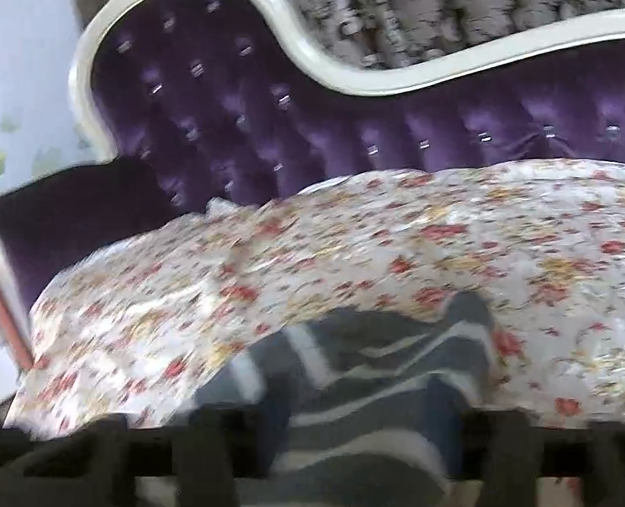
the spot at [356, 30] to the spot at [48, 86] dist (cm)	66
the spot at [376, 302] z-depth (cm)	36
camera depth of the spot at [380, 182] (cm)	70
